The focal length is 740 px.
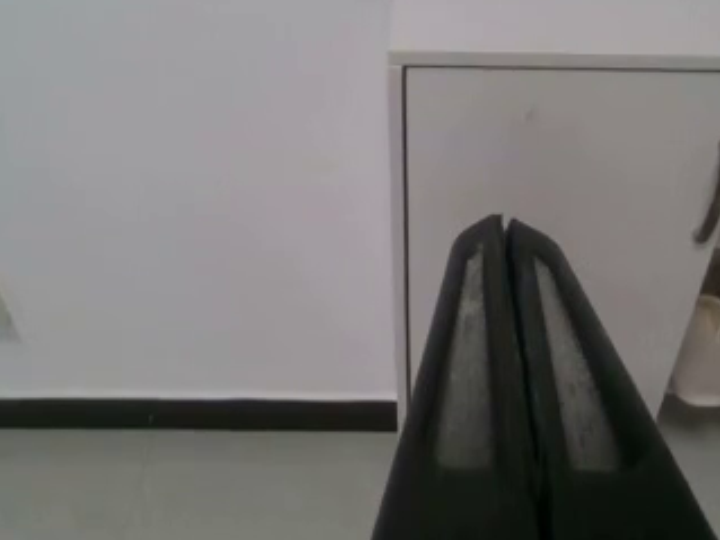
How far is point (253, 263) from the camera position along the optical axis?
3.386ft

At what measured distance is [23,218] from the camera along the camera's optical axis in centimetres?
100.8

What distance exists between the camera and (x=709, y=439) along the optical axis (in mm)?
1029

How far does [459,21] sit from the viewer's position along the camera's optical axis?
1.712ft

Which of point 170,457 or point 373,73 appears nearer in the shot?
point 373,73

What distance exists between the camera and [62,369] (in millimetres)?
1207

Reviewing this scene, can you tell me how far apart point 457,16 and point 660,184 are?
19.8 cm

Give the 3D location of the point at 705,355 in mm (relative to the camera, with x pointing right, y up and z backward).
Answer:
(414, -103, -846)

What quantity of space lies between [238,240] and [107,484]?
0.490 m

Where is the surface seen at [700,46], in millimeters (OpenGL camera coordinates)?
(234, 153, -485)

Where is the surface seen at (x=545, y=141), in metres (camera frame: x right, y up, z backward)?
(0.135, 0.093, -0.526)

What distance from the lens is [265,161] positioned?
3.019 ft

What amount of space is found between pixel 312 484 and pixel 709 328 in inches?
25.55

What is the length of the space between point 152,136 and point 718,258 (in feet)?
2.447

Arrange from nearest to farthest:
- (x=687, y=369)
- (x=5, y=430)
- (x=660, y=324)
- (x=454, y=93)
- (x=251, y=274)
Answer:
(x=454, y=93) < (x=660, y=324) < (x=687, y=369) < (x=251, y=274) < (x=5, y=430)

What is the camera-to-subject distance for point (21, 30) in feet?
2.746

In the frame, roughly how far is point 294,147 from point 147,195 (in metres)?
0.205

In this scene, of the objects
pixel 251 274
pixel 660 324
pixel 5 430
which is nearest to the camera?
pixel 660 324

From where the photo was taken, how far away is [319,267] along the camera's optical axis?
3.370 feet

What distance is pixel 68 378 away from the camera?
1.223 m

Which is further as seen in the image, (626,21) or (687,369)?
(687,369)

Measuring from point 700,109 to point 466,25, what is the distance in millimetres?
177

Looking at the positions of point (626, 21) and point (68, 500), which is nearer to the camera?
point (626, 21)
